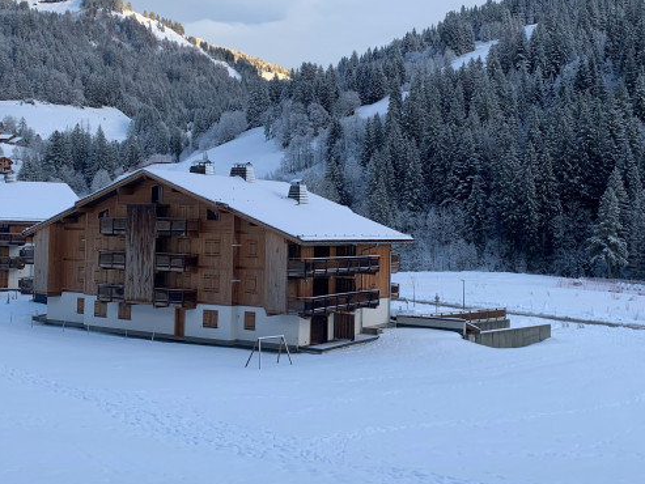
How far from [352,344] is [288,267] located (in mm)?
5755

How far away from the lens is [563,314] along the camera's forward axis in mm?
48416

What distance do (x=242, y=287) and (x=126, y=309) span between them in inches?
298

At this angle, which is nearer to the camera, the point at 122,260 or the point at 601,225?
the point at 122,260

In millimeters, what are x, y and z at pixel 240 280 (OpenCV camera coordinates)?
(-4009, 1853, 34310)

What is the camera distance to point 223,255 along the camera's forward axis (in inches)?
1354

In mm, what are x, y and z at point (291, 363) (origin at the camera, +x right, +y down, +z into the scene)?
(-1332, 5131, 30188)

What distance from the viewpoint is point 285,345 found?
30.1m

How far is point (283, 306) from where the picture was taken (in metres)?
32.5

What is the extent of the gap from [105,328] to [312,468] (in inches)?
1020

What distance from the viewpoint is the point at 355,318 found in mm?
37289

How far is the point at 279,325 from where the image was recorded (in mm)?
33553

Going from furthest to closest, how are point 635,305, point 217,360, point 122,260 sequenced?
point 635,305
point 122,260
point 217,360

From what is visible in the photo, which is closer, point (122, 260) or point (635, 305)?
point (122, 260)

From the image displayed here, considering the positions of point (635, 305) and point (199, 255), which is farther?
point (635, 305)

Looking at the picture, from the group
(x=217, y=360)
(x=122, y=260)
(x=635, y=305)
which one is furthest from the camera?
(x=635, y=305)

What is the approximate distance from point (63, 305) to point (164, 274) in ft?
27.7

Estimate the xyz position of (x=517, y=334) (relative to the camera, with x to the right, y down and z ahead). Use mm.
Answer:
(10468, 4940, 37421)

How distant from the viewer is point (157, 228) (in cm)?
3522

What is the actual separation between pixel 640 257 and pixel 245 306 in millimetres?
53918

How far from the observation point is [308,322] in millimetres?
34025

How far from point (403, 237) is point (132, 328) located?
15.6 meters

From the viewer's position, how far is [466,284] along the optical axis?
67657 mm
